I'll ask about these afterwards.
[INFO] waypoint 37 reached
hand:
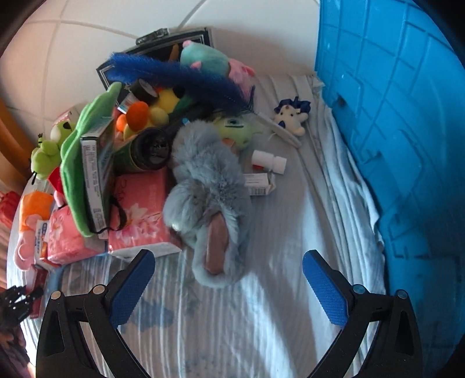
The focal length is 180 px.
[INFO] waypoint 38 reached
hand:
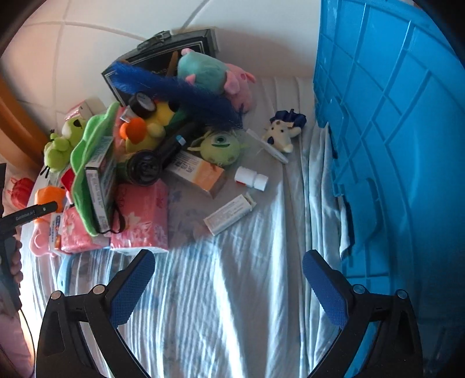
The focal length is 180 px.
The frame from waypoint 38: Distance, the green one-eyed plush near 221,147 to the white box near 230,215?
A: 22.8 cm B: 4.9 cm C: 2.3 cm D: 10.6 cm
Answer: D: 10.6 cm
